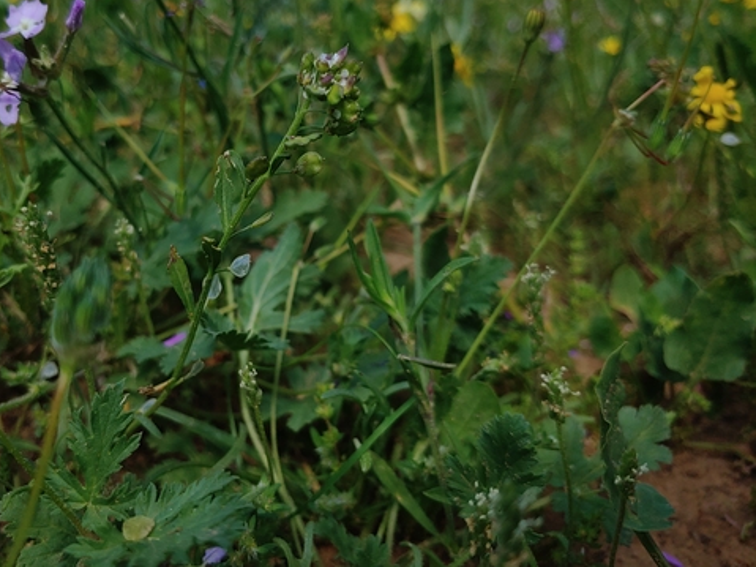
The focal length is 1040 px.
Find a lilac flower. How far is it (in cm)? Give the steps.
Pixel: (10, 82)
Edges: (5, 123), (8, 43)
Apparent size = √((8 - 5)² + (123 - 43)²) = 80 px
Physical size ≈ 1.8 cm
Distance from the camera = focal length · physical size / apparent size = 1040 · 1.8 / 80 = 23.4 cm
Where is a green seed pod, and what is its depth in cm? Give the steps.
Pixel: (81, 310)
Edges: (63, 360), (98, 259)
Apparent size = √((98 - 63)² + (360 - 259)²) = 107 px
Physical size ≈ 1.9 cm
Distance from the camera = focal length · physical size / apparent size = 1040 · 1.9 / 107 = 18.5 cm
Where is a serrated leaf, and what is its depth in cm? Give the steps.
Pixel: (101, 439)
Edges: (89, 501), (112, 384)
Apparent size = √((112 - 89)² + (501 - 384)²) = 119 px
Physical size ≈ 2.4 cm
Distance from the camera = focal length · physical size / apparent size = 1040 · 2.4 / 119 = 21.0 cm
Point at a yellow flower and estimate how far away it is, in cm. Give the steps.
Pixel: (714, 101)
Edges: (699, 68), (723, 130)
Apparent size = √((723 - 699)² + (130 - 68)²) = 66 px
Physical size ≈ 1.8 cm
Distance from the camera = focal length · physical size / apparent size = 1040 · 1.8 / 66 = 28.4 cm
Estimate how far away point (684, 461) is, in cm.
27.0
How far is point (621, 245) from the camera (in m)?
0.353
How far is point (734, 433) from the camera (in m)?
0.277
